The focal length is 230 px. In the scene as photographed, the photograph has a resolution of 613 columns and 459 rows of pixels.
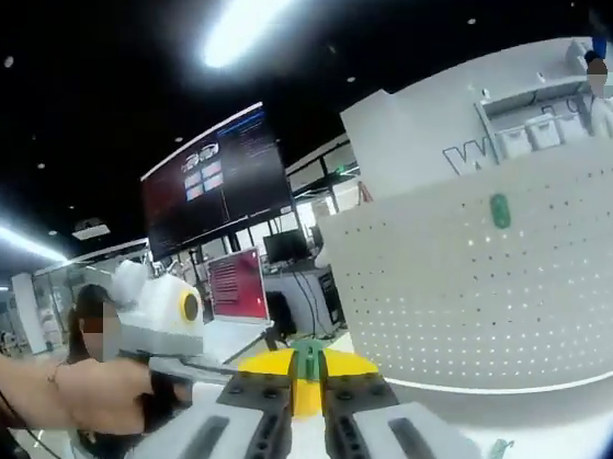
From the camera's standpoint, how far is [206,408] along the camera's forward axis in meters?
0.047

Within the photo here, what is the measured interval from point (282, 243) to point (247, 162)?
8.085ft

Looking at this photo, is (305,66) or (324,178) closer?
(305,66)

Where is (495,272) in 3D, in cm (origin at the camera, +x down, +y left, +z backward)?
(5.4, -25.4, -23.2)

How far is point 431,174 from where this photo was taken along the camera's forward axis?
94.07 inches

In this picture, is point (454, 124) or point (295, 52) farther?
point (454, 124)

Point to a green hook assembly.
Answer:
(309, 355)

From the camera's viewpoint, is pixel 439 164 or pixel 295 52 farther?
pixel 439 164

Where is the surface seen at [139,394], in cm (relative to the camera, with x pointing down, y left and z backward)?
(11.7, 12.0, -10.1)

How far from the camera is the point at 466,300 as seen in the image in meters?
0.268

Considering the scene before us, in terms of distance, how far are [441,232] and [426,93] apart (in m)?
2.854

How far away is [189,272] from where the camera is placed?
428.4 cm

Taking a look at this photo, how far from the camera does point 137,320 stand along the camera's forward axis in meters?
0.121

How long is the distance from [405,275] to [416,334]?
11.1cm

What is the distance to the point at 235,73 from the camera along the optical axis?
188.8cm

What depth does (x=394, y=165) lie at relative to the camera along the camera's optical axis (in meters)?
2.632

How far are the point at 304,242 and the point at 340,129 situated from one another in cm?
192.0

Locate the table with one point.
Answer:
(554, 452)

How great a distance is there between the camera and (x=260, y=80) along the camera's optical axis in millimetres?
2096
